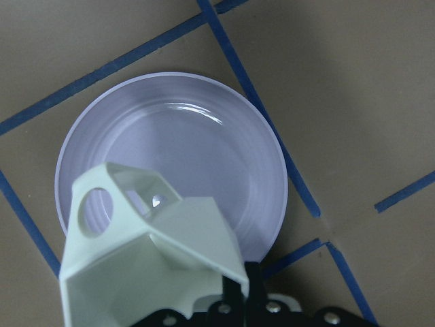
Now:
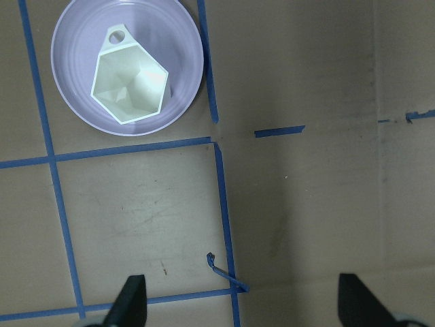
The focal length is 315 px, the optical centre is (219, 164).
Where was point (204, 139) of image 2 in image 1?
[312, 245]
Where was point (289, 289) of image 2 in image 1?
out of view
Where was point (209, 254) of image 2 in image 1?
out of view
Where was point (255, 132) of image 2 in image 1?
[375, 206]
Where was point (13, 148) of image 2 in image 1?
out of view
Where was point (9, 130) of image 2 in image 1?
out of view
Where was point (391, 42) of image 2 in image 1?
out of view
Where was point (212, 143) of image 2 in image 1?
[323, 245]
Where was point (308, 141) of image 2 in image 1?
out of view
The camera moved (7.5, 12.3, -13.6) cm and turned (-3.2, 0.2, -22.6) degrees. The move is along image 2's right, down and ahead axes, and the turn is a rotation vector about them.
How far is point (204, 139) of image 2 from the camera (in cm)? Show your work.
Same point in image 1: (312, 245)
Lens distortion: small
Corrected for the turn = (312, 245) rotated by (3.2, -0.2, 22.6) degrees = (275, 256)
Shift in y = 256 - 139 = 117 px
Pixels from centre = 256 - 164 = 92 px
Depth = (focal length * move down - pixels from centre * move ahead) / shift = (315 * 12.3 - 92 * (-13.6)) / 117 = (3874.5 - (-1251.2)) / 117 = 5125.7 / 117 = 43.8 cm
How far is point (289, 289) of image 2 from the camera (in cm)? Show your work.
Same point in image 1: out of view, so can't triangulate
Depth by eye ≈ 47.7 cm
